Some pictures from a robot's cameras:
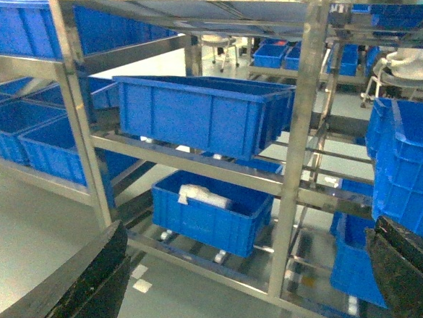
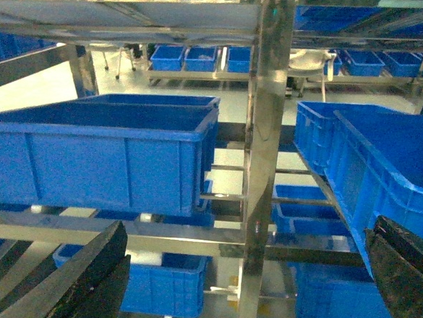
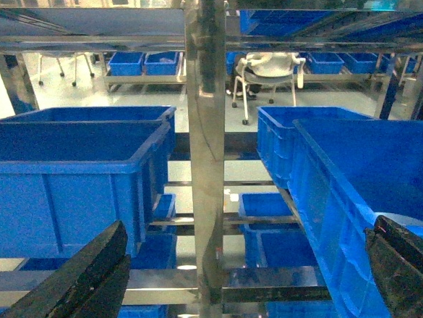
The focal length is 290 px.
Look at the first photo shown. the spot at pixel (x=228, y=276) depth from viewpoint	958 mm
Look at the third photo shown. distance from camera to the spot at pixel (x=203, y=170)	331 mm
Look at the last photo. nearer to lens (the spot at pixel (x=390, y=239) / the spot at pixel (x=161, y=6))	the spot at pixel (x=390, y=239)
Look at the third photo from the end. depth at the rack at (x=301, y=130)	614 mm
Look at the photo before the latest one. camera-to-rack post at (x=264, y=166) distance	430 mm
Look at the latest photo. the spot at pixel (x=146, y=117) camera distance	1046 mm
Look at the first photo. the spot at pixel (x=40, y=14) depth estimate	887 mm
